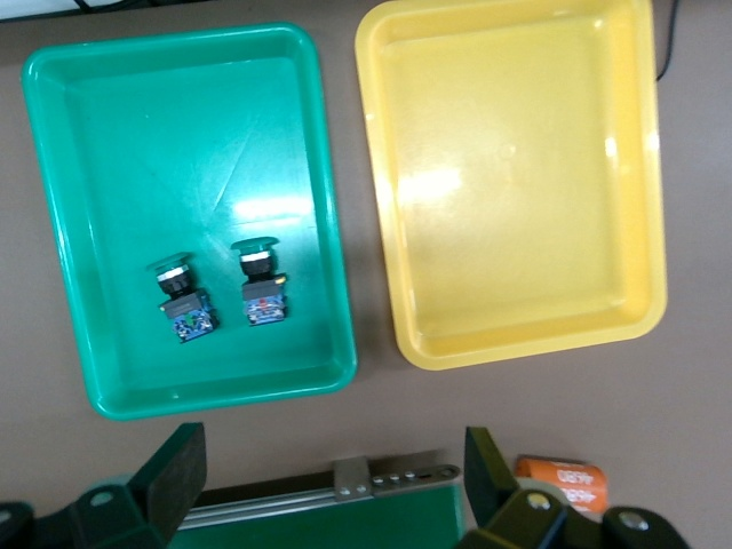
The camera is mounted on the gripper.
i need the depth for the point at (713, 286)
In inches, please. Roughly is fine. Roughly 18 in from the viewpoint.
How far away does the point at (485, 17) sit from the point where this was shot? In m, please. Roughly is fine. Maybe 0.40 m.
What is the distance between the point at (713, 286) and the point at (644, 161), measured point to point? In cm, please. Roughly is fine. Somewhere around 16 cm.
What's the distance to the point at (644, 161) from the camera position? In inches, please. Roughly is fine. Somewhere near 16 in.
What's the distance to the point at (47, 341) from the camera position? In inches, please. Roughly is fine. Close to 17 in.
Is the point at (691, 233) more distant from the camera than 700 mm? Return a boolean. False
